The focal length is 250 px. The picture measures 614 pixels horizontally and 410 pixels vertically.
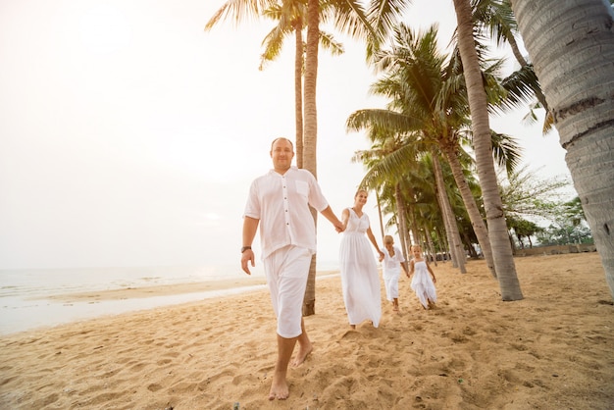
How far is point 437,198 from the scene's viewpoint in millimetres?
20703

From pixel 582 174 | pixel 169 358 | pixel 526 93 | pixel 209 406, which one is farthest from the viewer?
pixel 526 93

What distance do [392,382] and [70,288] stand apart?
2533 cm

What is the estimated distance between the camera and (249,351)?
127 inches

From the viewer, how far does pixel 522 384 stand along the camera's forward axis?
1990 millimetres

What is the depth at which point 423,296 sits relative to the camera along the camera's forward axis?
16.8 feet

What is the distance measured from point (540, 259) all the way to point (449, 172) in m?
9.62

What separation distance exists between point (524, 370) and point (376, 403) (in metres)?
1.38

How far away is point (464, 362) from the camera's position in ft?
8.01

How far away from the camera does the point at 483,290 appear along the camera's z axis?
6.10 metres

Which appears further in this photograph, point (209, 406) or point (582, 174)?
point (209, 406)

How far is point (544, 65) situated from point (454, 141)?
34.0 ft

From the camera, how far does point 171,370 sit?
9.38 feet

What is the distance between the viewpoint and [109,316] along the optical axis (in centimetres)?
810

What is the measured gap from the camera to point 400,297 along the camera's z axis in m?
7.00

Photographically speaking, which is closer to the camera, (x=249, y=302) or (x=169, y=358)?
(x=169, y=358)

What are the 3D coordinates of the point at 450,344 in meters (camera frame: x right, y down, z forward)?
(1.67, 1.62, 2.89)

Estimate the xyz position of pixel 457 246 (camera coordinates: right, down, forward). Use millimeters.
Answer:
(7297, 2020, 12086)

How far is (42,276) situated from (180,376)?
191ft

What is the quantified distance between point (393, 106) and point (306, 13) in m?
6.27

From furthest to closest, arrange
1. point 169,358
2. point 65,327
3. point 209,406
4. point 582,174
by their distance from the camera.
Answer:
point 65,327 → point 169,358 → point 209,406 → point 582,174

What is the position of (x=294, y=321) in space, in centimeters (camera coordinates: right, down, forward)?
(-11, 104, 224)

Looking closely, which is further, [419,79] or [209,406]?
[419,79]
